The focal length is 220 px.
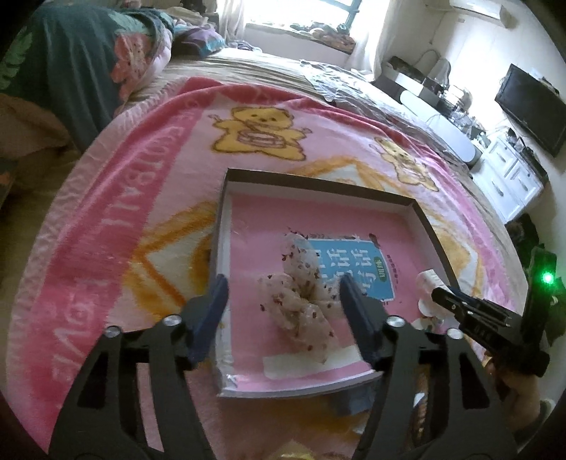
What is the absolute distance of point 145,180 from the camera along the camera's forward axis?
0.246 metres

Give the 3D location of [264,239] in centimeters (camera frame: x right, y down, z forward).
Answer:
(-2.0, 1.5, 23.7)

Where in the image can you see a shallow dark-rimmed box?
(318, 184)

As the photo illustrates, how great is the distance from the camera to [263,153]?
13.34 inches

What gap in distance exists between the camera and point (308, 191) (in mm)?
280

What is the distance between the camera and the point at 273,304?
0.506 ft

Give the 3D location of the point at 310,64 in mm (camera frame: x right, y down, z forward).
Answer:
(184, -1066, 1153)

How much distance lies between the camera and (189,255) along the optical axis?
8.02 inches

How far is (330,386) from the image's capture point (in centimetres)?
12.4

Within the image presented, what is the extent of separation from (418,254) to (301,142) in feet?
0.944

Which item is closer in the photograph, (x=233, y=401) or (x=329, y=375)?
(x=233, y=401)

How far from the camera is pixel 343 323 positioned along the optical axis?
0.639 ft

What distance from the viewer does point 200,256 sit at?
0.207 m

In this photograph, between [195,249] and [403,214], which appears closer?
[195,249]

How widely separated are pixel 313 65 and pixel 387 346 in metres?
1.564

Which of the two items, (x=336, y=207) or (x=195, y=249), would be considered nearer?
(x=195, y=249)

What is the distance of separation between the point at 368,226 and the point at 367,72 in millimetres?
2670

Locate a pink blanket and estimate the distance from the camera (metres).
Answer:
(141,212), 0.218 metres

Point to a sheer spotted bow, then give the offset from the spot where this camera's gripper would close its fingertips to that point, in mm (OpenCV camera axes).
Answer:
(301, 301), offset (16, 27, 41)

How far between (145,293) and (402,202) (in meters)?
0.372

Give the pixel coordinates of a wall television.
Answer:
(531,105)

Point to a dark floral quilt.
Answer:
(71,71)
